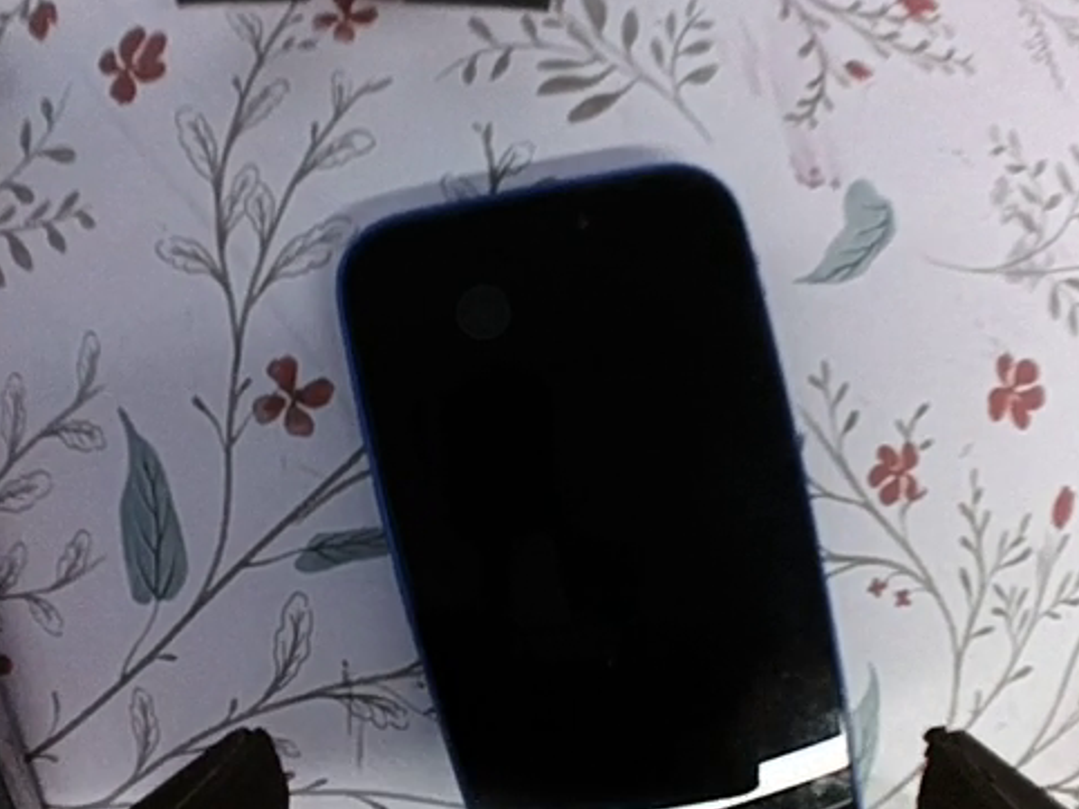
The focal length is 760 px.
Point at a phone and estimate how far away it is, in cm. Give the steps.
Pixel: (580, 431)
Edge pixels: (408, 608), (814, 527)
Apparent span = √((814 - 408)² + (608 - 527)²) = 414 px
True span ≈ 7.0 cm
Distance = focal length · true span / apparent span = 760 · 7.0 / 414 = 12.9 cm
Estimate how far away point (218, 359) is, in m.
0.12
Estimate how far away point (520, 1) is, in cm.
12.5
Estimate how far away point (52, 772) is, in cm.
11.3
